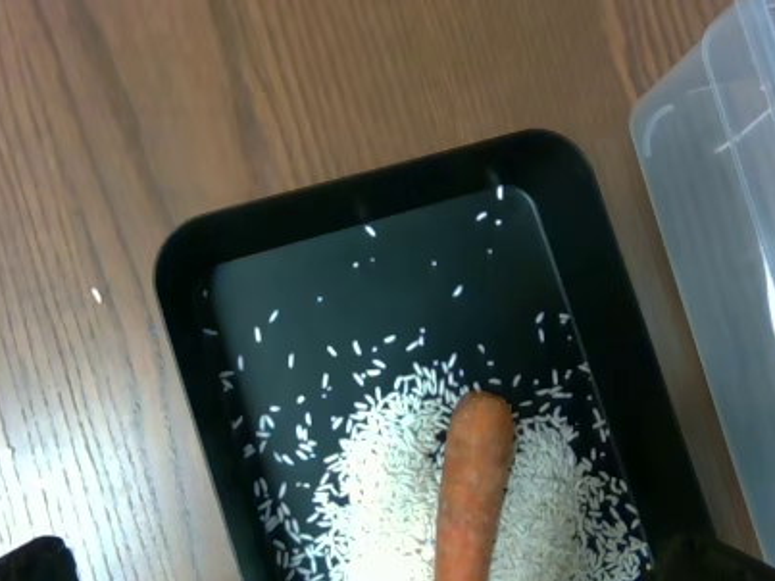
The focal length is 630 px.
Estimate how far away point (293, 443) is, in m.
0.274
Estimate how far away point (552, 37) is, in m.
0.309
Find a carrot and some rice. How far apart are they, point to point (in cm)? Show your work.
Carrot: at (474, 520), depth ~ 25.8 cm
Rice: at (370, 512), depth ~ 27.5 cm
Gap in the image plane ~ 4.3 cm
Depth gap = 27.5 - 25.8 = 1.7 cm
Straight-line distance = sqrt(gap in the image plane**2 + depth gap**2) = sqrt(4.3**2 + 1.7**2) = 4.6 cm
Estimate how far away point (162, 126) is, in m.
0.283
